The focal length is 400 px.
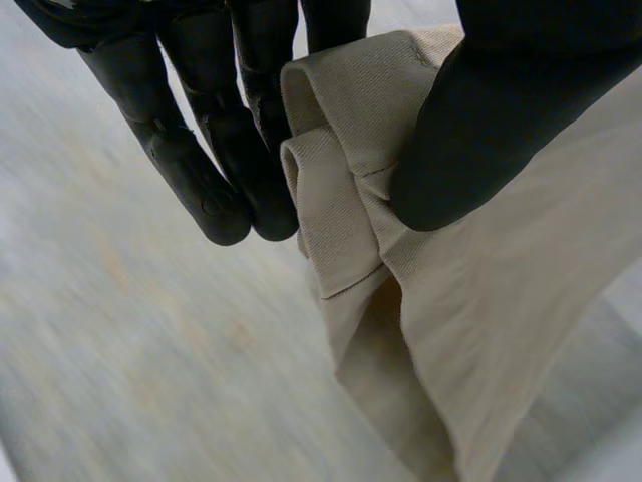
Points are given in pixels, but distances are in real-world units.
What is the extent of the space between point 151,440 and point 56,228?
1.222ft

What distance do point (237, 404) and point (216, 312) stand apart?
0.136m

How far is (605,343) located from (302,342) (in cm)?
43.5

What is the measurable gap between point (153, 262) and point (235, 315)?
15.9 cm

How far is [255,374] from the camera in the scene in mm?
571

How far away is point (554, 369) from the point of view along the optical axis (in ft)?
1.796

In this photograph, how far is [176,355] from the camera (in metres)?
0.586

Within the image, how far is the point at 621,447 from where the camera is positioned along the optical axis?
0.528m

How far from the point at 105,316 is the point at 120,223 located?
0.150 meters

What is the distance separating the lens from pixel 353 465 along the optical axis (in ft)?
1.723

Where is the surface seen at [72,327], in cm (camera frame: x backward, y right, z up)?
(-60.5, -38.6, -12.9)

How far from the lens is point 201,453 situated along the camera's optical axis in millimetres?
552

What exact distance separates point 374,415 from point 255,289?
24.7cm

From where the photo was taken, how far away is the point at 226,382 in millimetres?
572

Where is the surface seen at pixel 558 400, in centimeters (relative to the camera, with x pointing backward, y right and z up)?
(-53.7, 32.5, -21.5)

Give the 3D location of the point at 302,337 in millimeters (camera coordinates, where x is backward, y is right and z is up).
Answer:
(-578, -29, -137)

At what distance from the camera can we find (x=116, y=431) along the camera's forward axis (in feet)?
1.858

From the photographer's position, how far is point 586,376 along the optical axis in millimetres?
548
